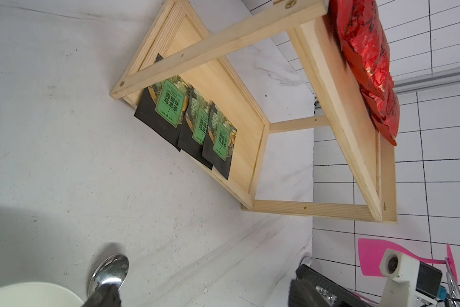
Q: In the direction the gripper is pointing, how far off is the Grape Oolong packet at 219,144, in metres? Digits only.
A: 0.297
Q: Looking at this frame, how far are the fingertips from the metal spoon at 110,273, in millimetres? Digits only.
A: 182
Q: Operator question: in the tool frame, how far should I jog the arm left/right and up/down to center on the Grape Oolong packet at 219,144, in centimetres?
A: right: 3.4 / down: 8.8
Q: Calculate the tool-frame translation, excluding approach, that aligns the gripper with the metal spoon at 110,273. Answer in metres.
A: left: 0.084 / down: 0.123
